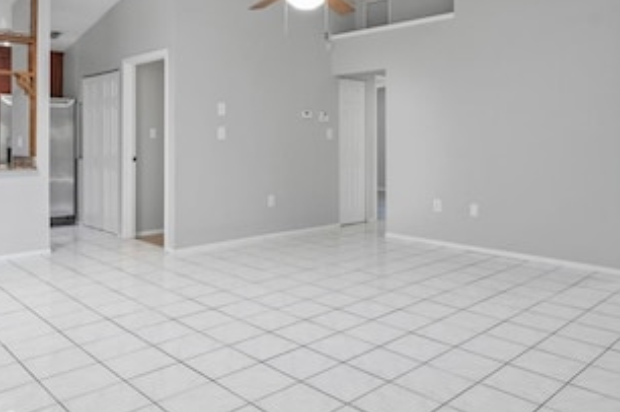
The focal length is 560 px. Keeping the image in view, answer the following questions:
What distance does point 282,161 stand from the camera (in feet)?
21.5

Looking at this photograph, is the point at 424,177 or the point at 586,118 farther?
the point at 424,177

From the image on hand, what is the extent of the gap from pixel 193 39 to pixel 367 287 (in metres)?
3.03

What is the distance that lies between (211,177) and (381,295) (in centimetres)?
241

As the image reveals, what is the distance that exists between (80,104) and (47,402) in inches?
223

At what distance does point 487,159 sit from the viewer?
5555 mm

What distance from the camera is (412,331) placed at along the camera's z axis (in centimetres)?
355

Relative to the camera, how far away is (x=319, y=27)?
6766mm

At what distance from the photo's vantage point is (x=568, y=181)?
5.04 metres

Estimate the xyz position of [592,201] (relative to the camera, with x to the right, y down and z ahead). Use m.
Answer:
(2.48, -0.06, 4.92)

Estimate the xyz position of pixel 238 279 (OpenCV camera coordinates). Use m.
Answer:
(-0.60, 0.58, 4.83)

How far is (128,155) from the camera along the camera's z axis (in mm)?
6315

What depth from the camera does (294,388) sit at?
2.80m

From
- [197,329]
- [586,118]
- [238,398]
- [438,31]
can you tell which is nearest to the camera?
[238,398]

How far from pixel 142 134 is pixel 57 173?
164 centimetres

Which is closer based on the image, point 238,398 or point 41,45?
point 238,398

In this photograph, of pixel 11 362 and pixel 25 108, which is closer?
pixel 11 362

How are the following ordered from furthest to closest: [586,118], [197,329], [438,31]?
[438,31]
[586,118]
[197,329]

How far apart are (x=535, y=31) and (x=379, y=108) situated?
4719 millimetres

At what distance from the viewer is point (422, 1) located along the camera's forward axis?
20.8ft

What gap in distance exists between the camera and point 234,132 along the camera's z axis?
19.8 ft

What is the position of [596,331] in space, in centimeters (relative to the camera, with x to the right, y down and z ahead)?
(176, 74, 355)

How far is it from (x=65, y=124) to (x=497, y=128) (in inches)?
215
